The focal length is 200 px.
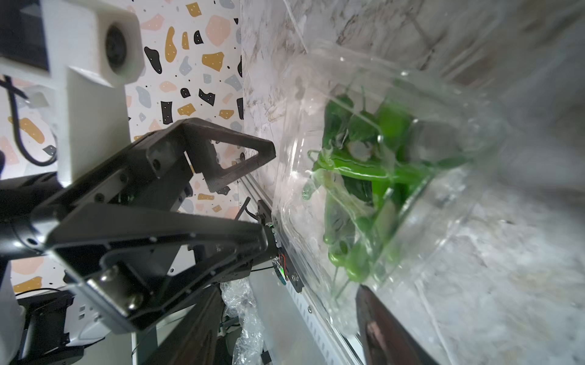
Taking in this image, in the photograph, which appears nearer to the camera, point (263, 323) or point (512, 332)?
point (512, 332)

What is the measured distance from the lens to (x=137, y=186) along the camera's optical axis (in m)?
0.134

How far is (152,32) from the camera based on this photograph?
0.444 m

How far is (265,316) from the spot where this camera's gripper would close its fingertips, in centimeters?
60.6

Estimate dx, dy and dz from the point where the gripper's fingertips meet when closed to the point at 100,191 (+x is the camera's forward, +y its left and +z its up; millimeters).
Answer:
(10, 97, 46)

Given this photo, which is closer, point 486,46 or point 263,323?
point 486,46

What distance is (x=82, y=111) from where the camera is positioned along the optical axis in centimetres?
10.2

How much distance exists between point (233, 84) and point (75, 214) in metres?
0.545

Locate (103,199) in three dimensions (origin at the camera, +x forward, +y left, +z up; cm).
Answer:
(10.8, 9.7, -0.9)

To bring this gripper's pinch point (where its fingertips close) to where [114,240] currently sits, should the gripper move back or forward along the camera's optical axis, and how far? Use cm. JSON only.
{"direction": "back", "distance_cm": 2.0}

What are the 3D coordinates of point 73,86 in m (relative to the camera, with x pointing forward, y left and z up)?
(0.094, 0.098, 0.041)

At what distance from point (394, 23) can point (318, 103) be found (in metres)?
0.102

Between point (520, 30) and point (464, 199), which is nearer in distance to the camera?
point (520, 30)

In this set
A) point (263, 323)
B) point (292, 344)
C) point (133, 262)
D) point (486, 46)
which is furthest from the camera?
point (263, 323)

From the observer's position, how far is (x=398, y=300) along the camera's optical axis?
0.183 meters

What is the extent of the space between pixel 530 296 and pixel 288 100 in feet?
0.940

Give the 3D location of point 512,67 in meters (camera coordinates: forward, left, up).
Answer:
(0.102, -0.112, 0.053)

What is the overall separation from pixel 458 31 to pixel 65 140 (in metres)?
0.217

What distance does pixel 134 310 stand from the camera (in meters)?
0.092

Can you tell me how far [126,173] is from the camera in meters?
0.127

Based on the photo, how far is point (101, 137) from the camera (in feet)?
0.385

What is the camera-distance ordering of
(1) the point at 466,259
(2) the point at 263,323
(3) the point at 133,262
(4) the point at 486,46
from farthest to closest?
1. (2) the point at 263,323
2. (1) the point at 466,259
3. (4) the point at 486,46
4. (3) the point at 133,262

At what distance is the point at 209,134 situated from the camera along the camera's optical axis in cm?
17.4

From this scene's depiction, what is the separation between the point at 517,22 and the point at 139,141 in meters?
0.226

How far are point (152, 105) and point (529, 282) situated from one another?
63.8 centimetres

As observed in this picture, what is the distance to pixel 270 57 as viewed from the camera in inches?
13.11

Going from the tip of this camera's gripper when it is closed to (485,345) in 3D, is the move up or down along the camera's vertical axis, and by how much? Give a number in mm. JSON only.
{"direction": "down", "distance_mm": 47}
